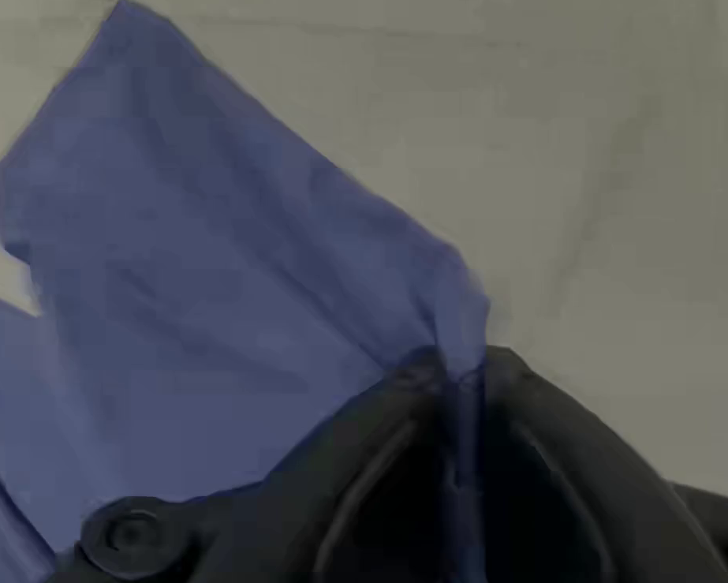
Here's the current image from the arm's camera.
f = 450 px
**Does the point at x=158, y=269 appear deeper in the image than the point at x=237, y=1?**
yes

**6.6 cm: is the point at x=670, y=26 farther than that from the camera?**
yes

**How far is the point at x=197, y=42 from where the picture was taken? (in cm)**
Maybe 16.2 cm.

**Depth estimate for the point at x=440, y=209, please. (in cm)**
13.7 cm from the camera.

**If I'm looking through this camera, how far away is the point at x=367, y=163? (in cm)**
Around 14.4 cm.

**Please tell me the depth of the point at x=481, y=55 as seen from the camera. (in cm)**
It's about 13.9 cm away.

